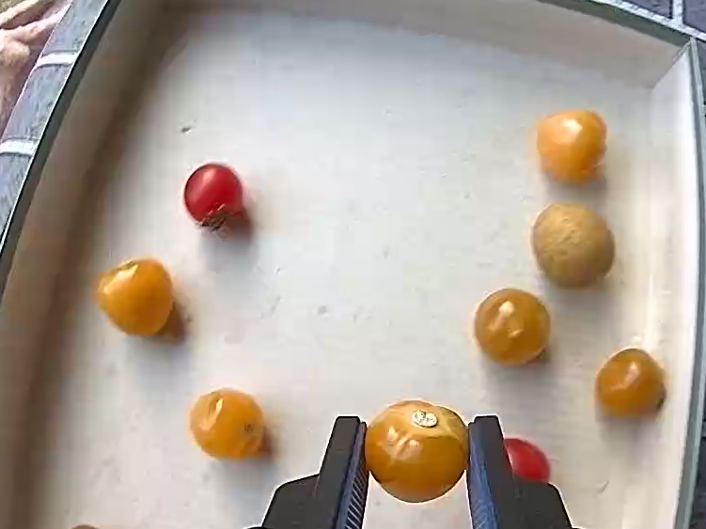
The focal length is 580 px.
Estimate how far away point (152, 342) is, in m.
0.174
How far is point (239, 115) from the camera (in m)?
0.196
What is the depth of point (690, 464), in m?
0.149
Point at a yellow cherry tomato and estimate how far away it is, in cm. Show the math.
Pixel: (414, 442)
Edge pixels: (416, 400), (416, 502)
Size in the image = 502 - 400 = 102 px
Actual size ≈ 2.1 cm
Distance from the camera = focal length * actual size / size in the image = 580 * 2.1 / 102 = 11.9 cm
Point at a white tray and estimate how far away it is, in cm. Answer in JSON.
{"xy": [372, 99], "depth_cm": 20.2}
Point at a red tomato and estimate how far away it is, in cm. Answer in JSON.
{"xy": [211, 196], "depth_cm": 17.1}
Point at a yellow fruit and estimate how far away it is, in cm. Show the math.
Pixel: (513, 323)
Edge pixels: (511, 288), (511, 364)
Size in the image = 364 - 288 = 76 px
Actual size ≈ 2.2 cm
Distance from the camera = focal length * actual size / size in the image = 580 * 2.2 / 76 = 16.8 cm
